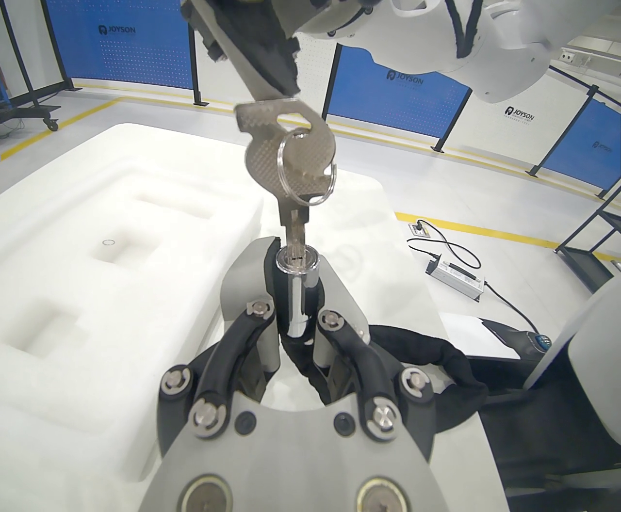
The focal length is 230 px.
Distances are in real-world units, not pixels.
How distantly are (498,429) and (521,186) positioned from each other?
3232 millimetres

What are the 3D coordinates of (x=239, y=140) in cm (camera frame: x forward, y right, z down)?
(209.3, -51.8, -108.9)

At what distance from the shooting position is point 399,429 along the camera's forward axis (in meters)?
0.056

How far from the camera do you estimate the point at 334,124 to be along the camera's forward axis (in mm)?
2784

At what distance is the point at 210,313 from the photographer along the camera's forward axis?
216 millimetres

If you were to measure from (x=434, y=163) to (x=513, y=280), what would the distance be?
171.3cm

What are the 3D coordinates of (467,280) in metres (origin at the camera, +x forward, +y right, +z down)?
(1.179, 0.887, 0.105)

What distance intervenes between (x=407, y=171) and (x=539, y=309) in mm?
1584

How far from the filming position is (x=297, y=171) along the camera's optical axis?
8.3 cm

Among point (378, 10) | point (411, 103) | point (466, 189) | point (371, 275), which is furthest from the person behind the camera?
point (411, 103)

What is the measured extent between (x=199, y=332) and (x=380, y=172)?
230.0cm

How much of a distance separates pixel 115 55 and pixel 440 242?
12.074 ft

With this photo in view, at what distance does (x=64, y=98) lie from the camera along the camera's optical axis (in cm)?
227.4

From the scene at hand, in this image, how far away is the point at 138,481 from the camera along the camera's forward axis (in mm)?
137

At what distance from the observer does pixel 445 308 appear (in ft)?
3.767

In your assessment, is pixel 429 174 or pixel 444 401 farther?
pixel 429 174

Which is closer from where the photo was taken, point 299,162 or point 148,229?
point 299,162

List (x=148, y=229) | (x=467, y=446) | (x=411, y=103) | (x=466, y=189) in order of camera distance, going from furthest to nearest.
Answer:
(x=411, y=103) → (x=466, y=189) → (x=148, y=229) → (x=467, y=446)

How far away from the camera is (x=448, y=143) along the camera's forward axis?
9.308 feet

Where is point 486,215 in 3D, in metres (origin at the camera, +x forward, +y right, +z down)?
(1.909, 1.613, -0.386)

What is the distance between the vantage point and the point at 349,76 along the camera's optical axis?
7.760ft

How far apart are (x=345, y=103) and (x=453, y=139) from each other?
4.730ft

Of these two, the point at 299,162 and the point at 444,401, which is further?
the point at 444,401
